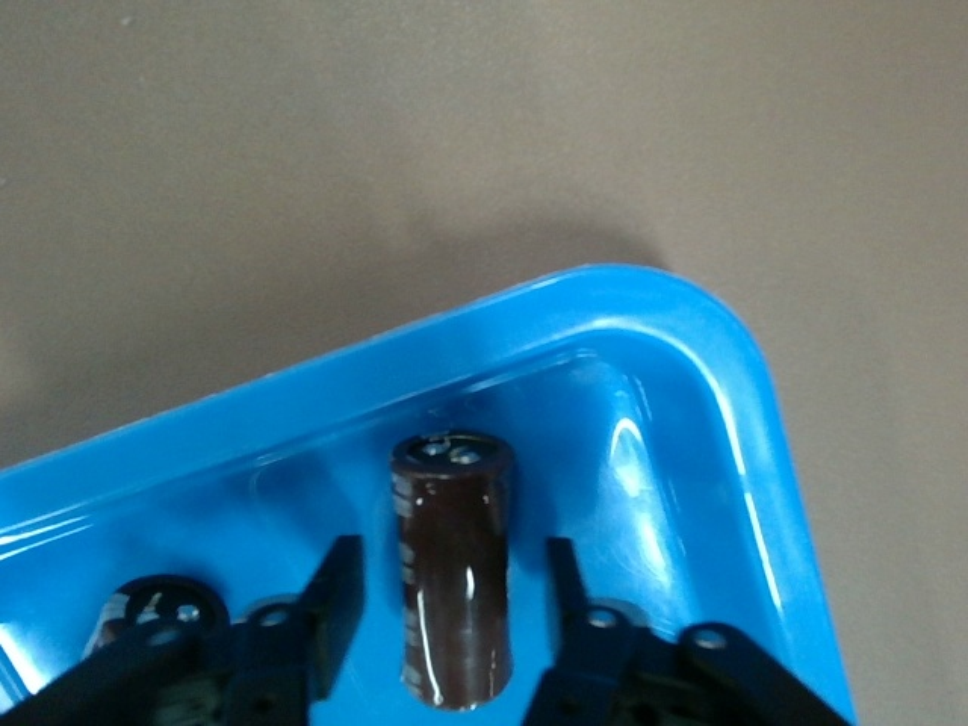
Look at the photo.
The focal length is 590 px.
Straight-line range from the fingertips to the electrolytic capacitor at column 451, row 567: 4.1 centimeters.
